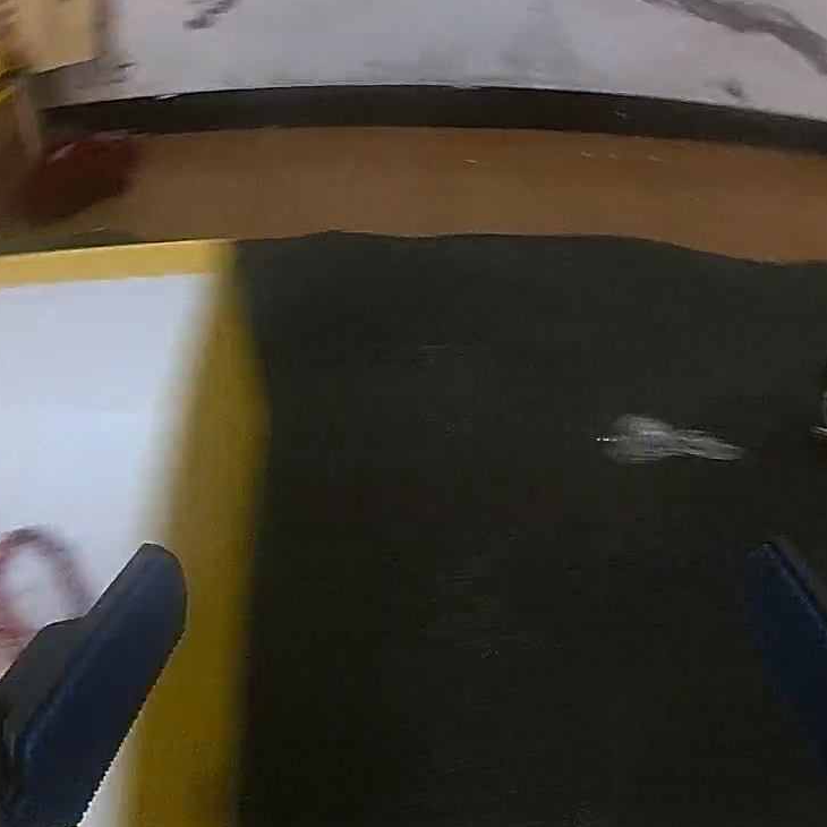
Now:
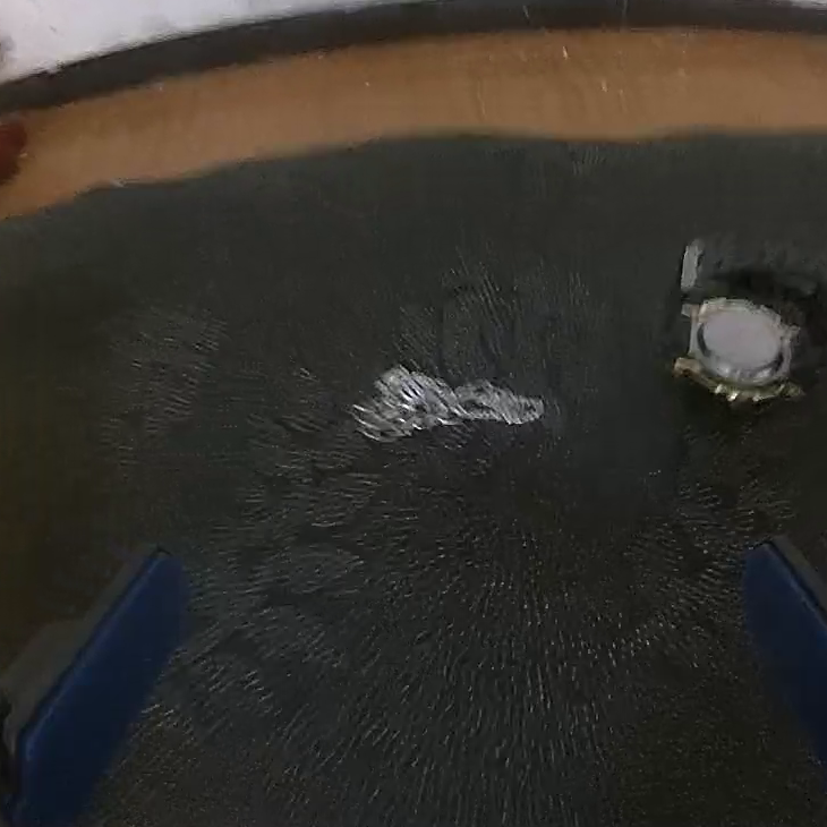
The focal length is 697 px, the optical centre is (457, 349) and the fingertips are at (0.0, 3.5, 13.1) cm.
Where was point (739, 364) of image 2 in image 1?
out of view
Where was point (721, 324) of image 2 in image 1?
out of view
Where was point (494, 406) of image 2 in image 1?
[704, 447]
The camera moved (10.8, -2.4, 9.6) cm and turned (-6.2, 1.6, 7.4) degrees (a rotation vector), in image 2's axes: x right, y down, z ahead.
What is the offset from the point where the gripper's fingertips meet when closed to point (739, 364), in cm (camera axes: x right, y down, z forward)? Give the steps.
Same point in image 1: out of view, so can't triangulate
Estimated depth ≈ 24.2 cm
Right of the camera ≈ 10.4 cm
Down from the camera ≈ 0.5 cm
Offset = (right, down, depth) − fingertips = (10.4, 0.5, 24.2) − (0.0, 3.5, 13.1) = (10.4, -3.0, 11.1) cm
If I closed now, would that point be between the fingertips? no
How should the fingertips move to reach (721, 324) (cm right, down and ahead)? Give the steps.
Same point in image 1: out of view, so can't triangulate
Estimated depth ≈ 25.3 cm
Right of the camera ≈ 10.1 cm
Down from the camera ≈ -0.9 cm
Offset = (right, down, depth) − fingertips = (10.1, -0.9, 25.3) − (0.0, 3.5, 13.1) = (10.1, -4.4, 12.2) cm
If I closed now, would that point be between the fingertips? no
